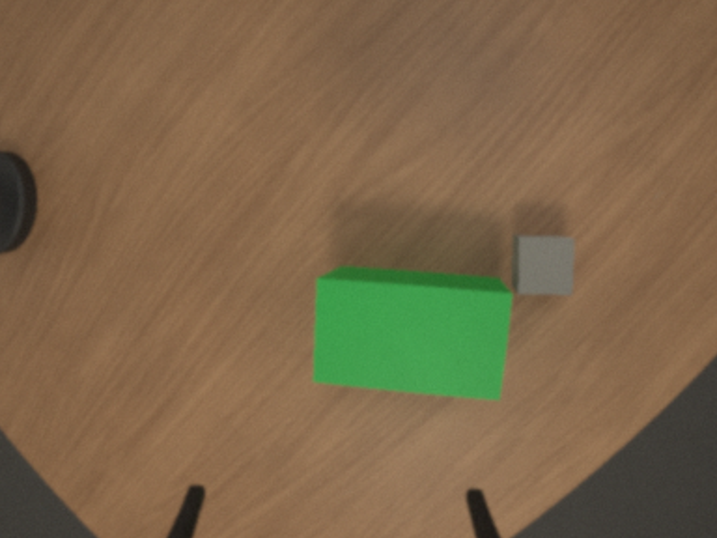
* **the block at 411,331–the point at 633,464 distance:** 1151 mm
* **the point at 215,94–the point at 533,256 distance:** 235 mm
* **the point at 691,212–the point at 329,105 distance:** 249 mm
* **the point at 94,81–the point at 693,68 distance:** 433 mm
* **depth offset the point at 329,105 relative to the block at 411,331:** 63 mm
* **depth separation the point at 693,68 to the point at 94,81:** 68 mm
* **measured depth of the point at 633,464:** 1120 mm
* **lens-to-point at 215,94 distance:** 348 mm
